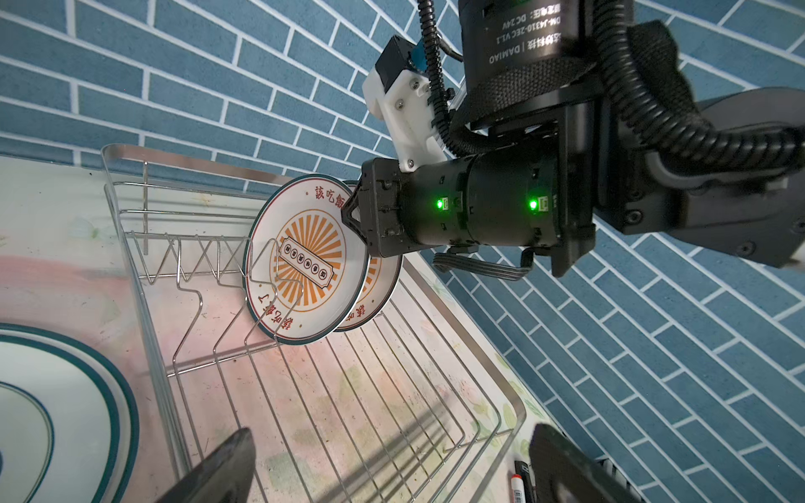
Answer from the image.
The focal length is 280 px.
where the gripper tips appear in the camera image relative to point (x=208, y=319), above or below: below
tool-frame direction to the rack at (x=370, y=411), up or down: down
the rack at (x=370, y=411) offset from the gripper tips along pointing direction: 181mm
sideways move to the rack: left by 23mm
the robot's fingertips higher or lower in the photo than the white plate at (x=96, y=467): higher
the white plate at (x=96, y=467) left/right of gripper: left
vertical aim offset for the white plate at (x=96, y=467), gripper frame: down by 98mm
